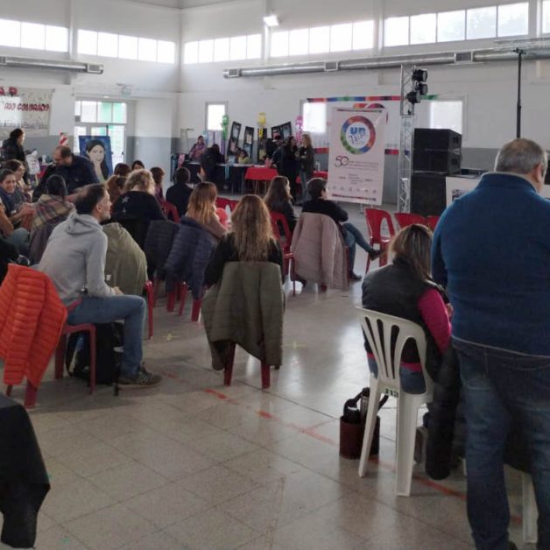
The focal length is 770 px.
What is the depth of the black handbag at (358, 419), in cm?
351.0
